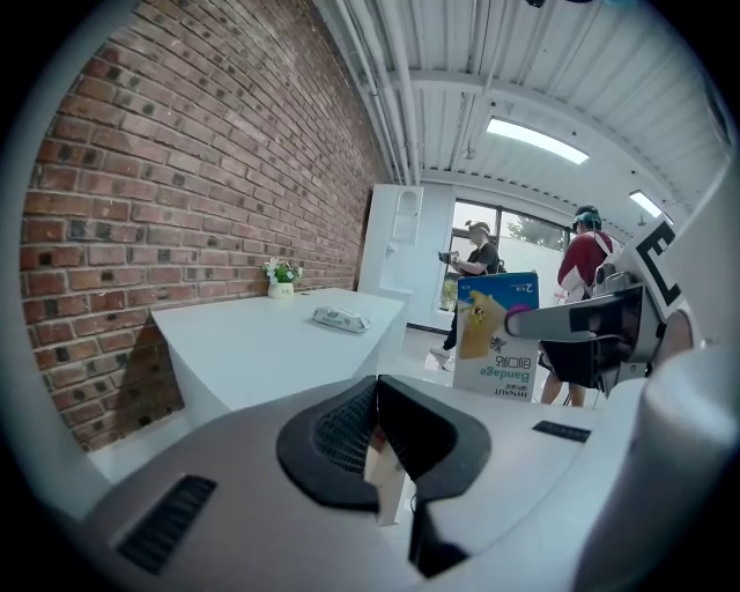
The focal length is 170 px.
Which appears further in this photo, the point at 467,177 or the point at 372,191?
the point at 467,177

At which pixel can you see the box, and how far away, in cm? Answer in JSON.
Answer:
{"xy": [498, 335], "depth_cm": 15.9}

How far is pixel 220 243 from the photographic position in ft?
1.685

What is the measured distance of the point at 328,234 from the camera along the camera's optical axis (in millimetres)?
1259

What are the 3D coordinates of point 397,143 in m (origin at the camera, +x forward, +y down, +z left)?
(1.712, -1.815, -0.301)

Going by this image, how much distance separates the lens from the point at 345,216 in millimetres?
1436

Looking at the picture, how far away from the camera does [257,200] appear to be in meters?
0.618

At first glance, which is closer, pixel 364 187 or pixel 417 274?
pixel 364 187

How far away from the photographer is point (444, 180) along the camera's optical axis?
267.0 cm

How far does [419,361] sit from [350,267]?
1283 millimetres

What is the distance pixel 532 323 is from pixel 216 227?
839mm

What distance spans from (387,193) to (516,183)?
2.689 meters

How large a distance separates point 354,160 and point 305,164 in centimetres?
71.0

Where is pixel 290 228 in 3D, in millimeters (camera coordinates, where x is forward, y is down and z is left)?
(862, -357, 441)

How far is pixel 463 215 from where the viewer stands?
9.743 feet

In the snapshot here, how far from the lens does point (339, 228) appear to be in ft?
4.544

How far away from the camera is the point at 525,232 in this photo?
2.762 meters

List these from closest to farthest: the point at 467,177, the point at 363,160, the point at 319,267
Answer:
1. the point at 319,267
2. the point at 363,160
3. the point at 467,177
